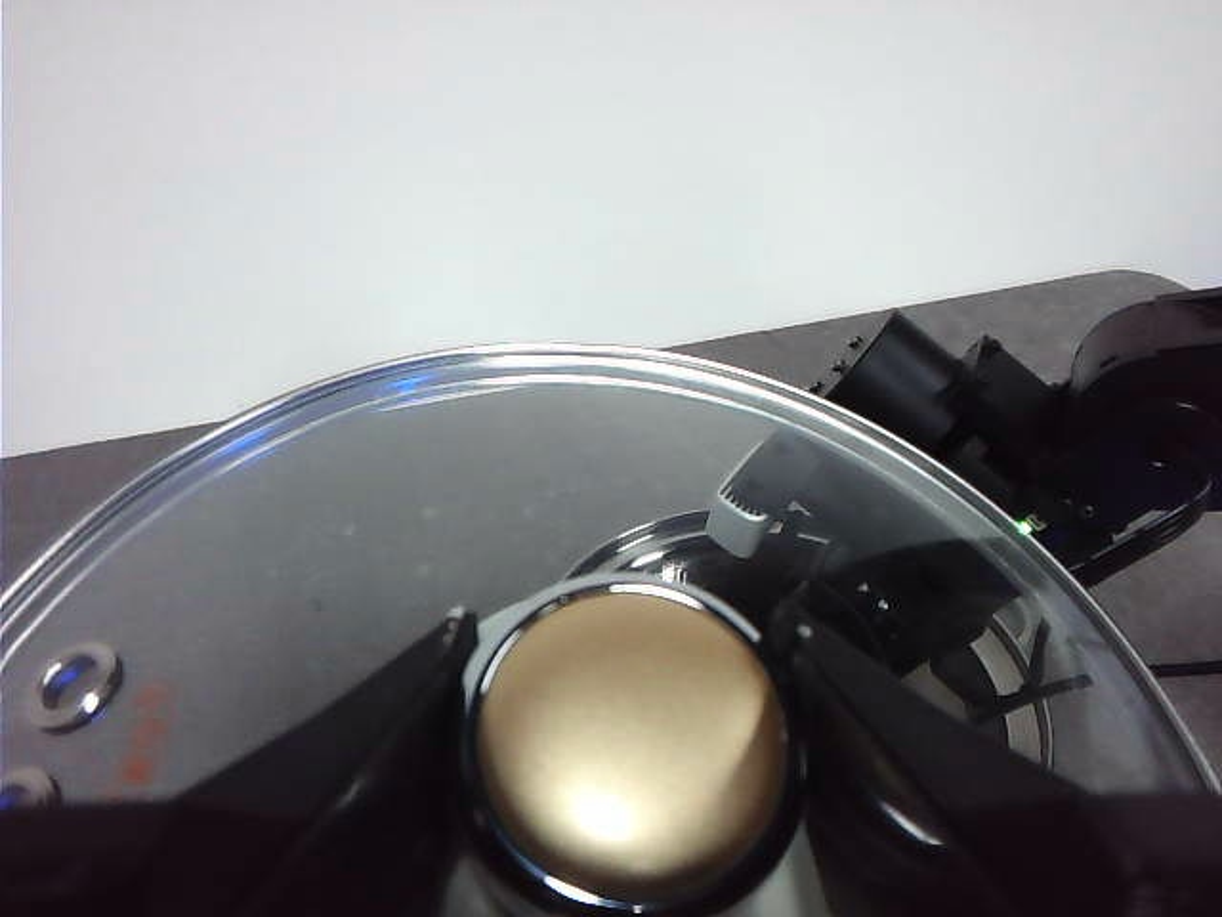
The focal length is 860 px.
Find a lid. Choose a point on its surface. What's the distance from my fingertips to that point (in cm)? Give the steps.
Where the fingertips would meet: at (624, 635), depth ≈ 13.3 cm
Lid: at (287, 553), depth ≈ 18.3 cm
Forward = object depth - fingertip depth = 18.3 - 13.3 = 5.0 cm
Right of the fingertips ≈ -7.1 cm
Down from the fingertips ≈ -0.7 cm
Straight-line distance = sqrt(forward^2 + right^2 + down^2) = sqrt(5.0^2 + (-7.1)^2 + (-0.7)^2) = 8.7 cm
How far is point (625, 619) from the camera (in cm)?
11.2
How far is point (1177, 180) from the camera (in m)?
1.030
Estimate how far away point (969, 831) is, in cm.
7.1
